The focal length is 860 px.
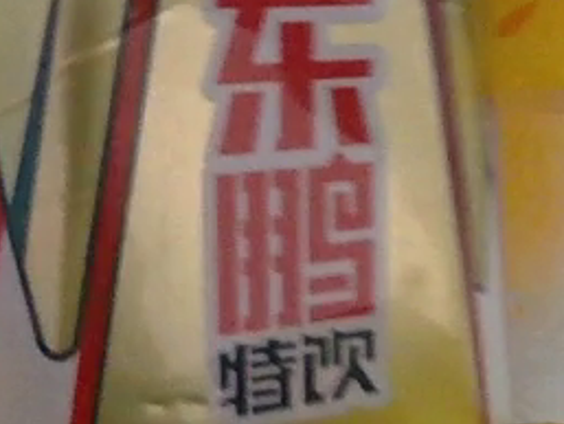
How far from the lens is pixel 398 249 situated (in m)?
0.072

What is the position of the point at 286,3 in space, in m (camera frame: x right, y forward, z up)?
(0.000, 0.066, 0.016)

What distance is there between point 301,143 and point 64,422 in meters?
0.028

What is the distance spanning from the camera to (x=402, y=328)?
0.073 meters

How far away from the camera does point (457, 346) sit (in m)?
0.075

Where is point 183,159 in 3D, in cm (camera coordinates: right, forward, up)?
(-0.7, 6.4, 0.4)

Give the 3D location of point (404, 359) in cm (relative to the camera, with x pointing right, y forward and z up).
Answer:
(1.0, 7.3, -1.2)

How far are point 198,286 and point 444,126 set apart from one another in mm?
24

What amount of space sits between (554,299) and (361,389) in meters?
0.103

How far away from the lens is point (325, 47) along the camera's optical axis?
6.7 centimetres

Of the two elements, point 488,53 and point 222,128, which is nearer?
point 222,128

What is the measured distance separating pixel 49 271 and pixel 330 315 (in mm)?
22

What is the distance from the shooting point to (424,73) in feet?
0.235

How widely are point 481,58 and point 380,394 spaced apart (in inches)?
1.87

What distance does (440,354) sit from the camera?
0.074 m

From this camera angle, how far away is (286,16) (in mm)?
66

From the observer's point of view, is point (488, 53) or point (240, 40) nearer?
point (240, 40)

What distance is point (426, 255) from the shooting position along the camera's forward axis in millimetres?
73

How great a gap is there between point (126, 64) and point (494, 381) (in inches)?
1.68

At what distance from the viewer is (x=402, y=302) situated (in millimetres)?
72
